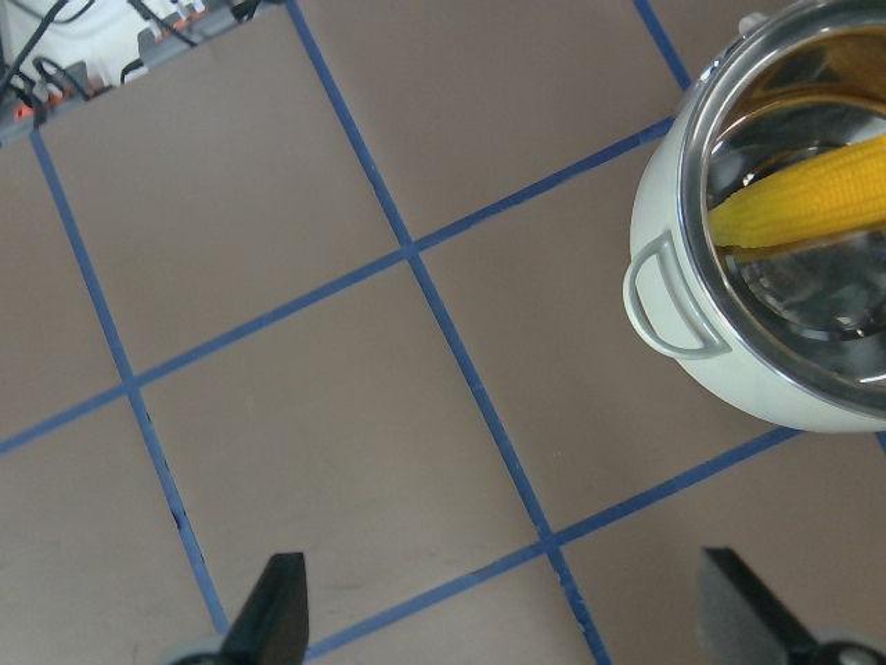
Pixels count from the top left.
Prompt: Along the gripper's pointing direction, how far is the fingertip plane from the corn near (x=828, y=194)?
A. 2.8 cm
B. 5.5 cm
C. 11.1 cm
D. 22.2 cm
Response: D. 22.2 cm

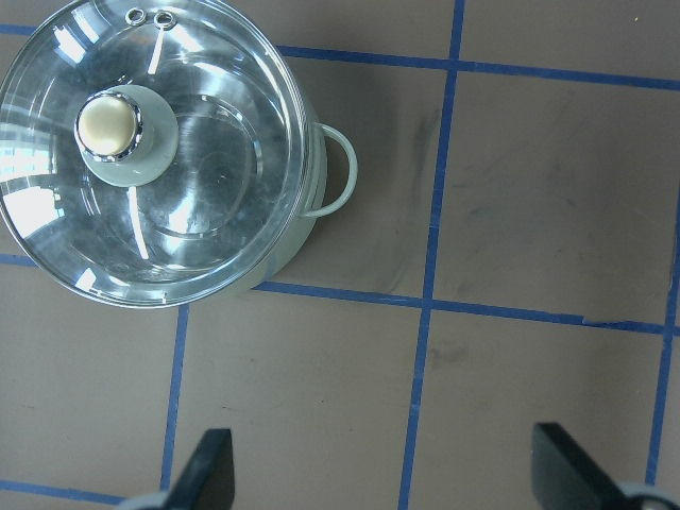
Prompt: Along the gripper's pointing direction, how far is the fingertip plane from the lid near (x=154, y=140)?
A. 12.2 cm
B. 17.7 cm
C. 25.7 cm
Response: B. 17.7 cm

